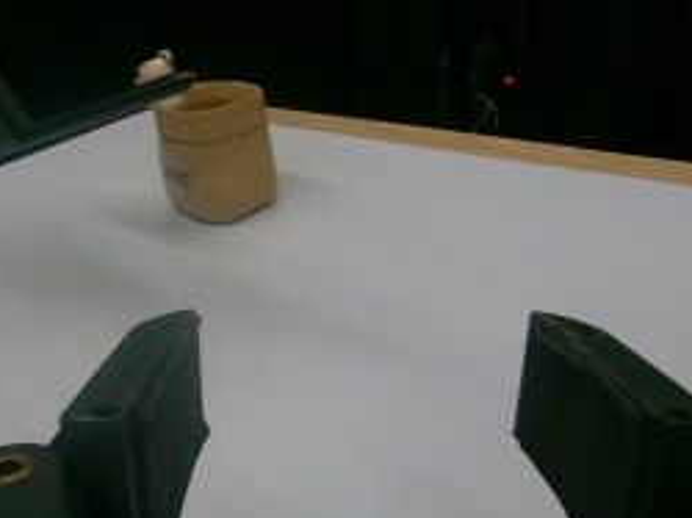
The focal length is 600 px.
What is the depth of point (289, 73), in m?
1.300
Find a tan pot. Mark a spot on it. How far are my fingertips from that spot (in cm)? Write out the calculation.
Where the fingertips would meet: at (356, 367), depth ~ 11.2 cm
Tan pot: at (217, 167), depth ~ 38.7 cm
Ahead = object depth - fingertip depth = 38.7 - 11.2 = 27.5 cm
Right of the fingertips ~ -6.8 cm
Down from the fingertips ~ -11.2 cm
Straight-line distance = sqrt(ahead**2 + right**2 + down**2) = sqrt(27.5**2 + (-6.8)**2 + (-11.2)**2) = 30.5 cm
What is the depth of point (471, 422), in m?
0.237
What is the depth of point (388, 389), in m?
0.258
